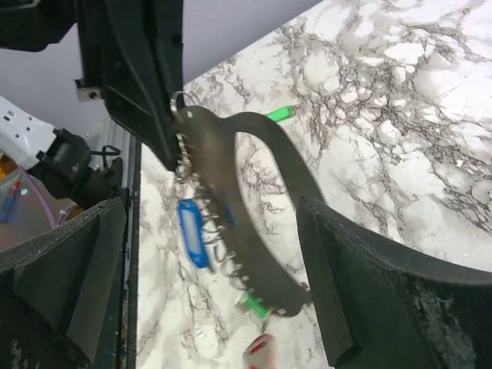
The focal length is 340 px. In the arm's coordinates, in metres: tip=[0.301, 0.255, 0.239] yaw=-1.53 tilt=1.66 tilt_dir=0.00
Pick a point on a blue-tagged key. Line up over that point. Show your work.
Blue-tagged key: at (189, 212)
Going straight down, the gripper lands at: (341, 351)
Gap right in the image ≈ -0.038 m
Gap up in the image ≈ 0.038 m
Image right, in the arm's axes = (cos(yaw), sin(yaw)) = (cos(-1.53), sin(-1.53)) = (0.041, -0.999)
Image up, in the arm's axes = (-sin(yaw), cos(yaw)) = (0.999, 0.041)
Move = gap right × image right + gap up × image up = -0.038 × (0.041, -0.999) + 0.038 × (0.999, 0.041) = (0.036, 0.040) m
Goal = tip + move = (0.301, 0.255) + (0.036, 0.040) = (0.337, 0.295) m
Distance to move = √(0.036² + 0.040²) = 0.054 m
Lined up already (within 0.02 m)? 0.054 ≥ 0.02, so no
